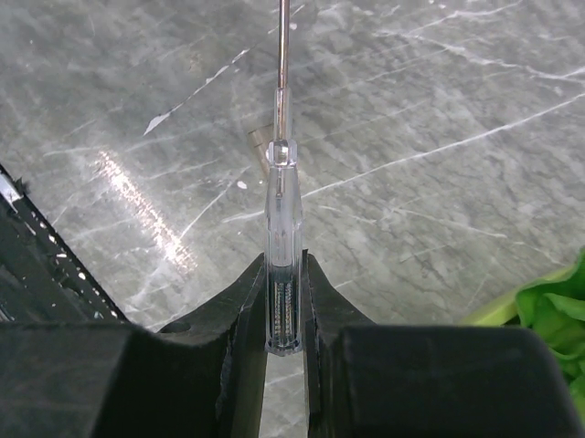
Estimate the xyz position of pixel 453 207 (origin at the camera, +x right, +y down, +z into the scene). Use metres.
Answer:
(0.124, -0.007, 0.288)

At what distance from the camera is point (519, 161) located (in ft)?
0.962

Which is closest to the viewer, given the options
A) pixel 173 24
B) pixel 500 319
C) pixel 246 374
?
pixel 246 374

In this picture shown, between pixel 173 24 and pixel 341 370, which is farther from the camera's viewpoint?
pixel 173 24

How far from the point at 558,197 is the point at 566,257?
49 millimetres

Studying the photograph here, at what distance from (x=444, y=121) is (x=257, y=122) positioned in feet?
0.506

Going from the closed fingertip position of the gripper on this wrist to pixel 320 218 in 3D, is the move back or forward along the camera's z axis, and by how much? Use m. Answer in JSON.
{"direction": "forward", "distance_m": 0.136}

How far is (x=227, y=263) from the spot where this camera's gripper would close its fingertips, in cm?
14.1

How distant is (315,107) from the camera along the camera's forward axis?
295mm

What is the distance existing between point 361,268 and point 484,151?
141mm

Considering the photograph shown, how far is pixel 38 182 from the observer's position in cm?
28.4

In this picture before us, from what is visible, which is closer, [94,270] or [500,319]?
[500,319]

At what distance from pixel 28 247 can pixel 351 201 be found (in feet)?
0.835

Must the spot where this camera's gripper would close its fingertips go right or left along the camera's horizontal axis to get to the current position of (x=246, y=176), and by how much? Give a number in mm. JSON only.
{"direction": "left", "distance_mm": 37}

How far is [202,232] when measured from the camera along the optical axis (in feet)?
0.924

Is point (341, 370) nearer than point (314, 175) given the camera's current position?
Yes

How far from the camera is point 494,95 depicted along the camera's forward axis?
0.299 metres

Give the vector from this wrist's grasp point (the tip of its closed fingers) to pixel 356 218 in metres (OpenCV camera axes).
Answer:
(0.051, -0.017, 0.136)

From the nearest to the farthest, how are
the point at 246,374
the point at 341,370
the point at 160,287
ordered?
the point at 341,370, the point at 246,374, the point at 160,287

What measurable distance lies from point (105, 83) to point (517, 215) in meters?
0.353

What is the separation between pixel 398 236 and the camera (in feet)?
0.933

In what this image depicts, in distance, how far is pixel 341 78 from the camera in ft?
0.977

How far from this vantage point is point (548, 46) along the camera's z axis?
30.5 centimetres

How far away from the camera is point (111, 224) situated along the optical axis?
28.1 cm

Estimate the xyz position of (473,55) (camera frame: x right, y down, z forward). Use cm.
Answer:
(14.8, -13.8, 30.3)

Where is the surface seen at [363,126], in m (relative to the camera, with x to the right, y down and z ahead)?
(0.052, -0.074, 0.294)
